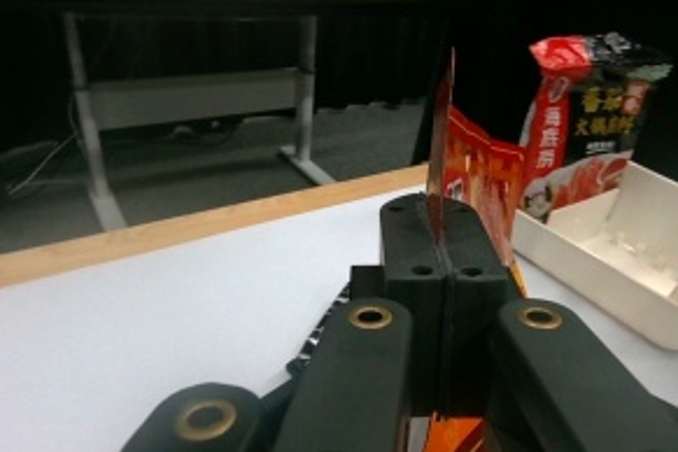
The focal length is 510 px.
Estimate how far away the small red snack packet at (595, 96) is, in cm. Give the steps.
Actual span ≈ 15.5 cm
Edges: (588, 195), (601, 35)
Span in the image = √((601 − 588)² + (195 − 35)²) = 161 px
Depth = focal length × actual span / span in the image = 510 × 15.5 / 161 = 49.1 cm
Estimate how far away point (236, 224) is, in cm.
51.9
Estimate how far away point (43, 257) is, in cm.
44.4
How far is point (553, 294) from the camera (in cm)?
48.3
